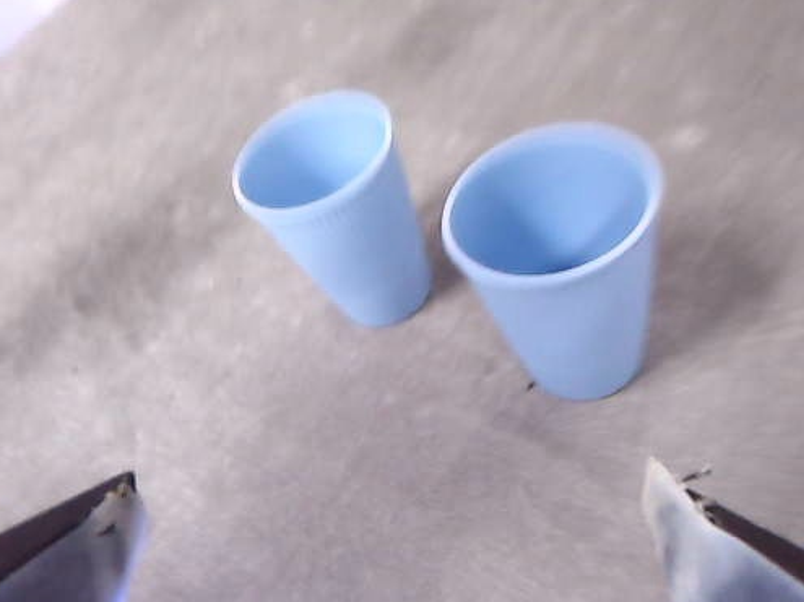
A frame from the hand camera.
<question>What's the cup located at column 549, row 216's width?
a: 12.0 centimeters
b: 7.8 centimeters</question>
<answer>b: 7.8 centimeters</answer>
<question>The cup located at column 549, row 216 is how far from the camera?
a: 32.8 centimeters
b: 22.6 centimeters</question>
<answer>a: 32.8 centimeters</answer>
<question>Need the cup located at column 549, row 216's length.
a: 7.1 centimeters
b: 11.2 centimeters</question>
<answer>b: 11.2 centimeters</answer>
